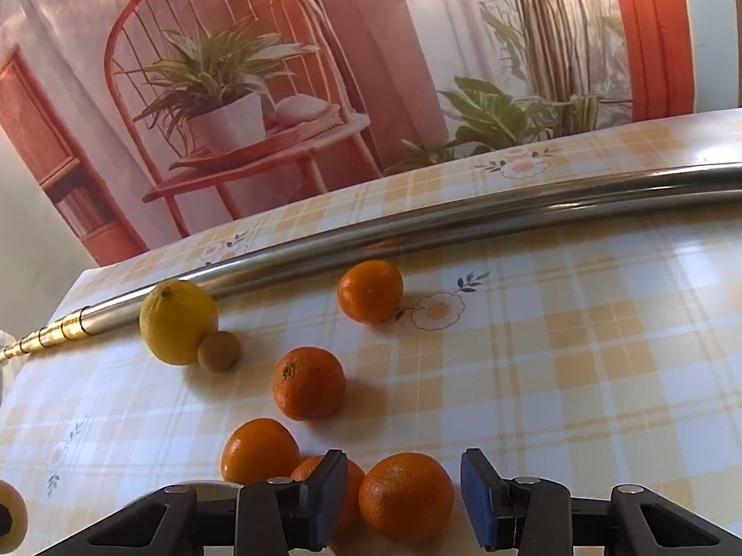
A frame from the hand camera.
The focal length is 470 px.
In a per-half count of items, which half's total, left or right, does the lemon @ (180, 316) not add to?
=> right
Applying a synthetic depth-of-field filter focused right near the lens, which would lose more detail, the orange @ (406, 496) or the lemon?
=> the lemon
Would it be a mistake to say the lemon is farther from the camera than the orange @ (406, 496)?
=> no
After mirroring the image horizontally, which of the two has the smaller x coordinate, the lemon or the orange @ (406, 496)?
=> the orange
